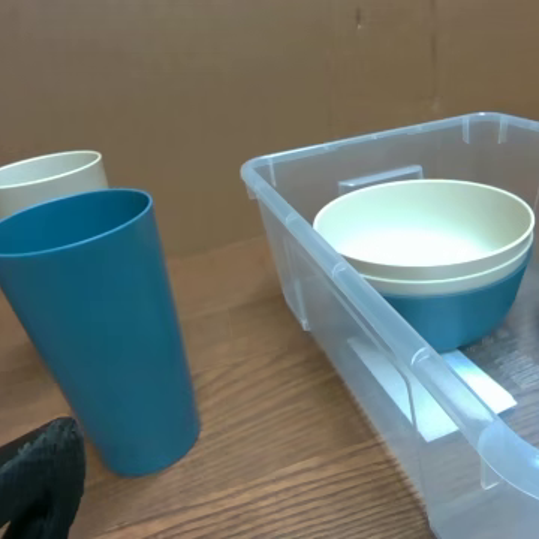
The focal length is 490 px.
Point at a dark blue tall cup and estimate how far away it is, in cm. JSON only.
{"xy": [72, 253], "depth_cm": 22.9}
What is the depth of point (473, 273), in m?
0.318
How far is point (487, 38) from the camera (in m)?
0.621
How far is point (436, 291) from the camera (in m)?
0.321
